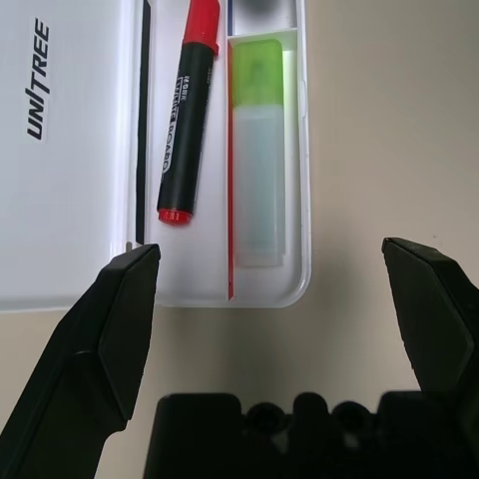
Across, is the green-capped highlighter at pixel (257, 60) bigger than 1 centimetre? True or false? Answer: true
